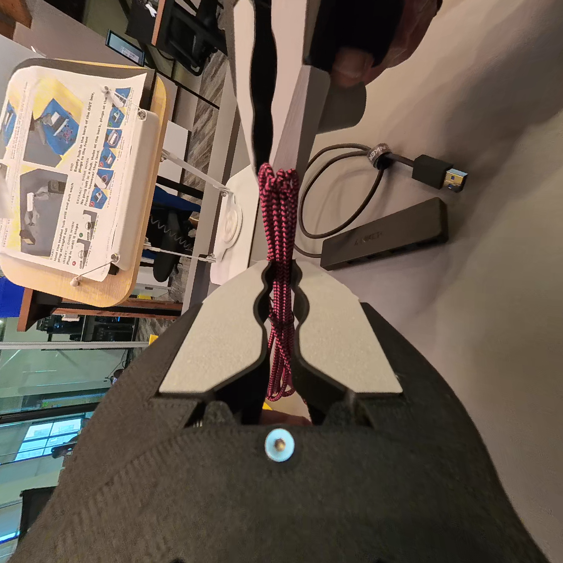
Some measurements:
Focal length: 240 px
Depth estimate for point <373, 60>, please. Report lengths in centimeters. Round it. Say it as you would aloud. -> eleven centimetres
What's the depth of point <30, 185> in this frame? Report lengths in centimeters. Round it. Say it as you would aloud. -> thirty-five centimetres
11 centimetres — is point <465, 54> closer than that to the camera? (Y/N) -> N
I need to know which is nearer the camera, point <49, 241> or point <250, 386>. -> point <250, 386>
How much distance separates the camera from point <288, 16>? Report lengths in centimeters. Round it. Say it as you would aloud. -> ten centimetres
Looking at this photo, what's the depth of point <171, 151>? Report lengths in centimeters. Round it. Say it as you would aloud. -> four hundred nineteen centimetres
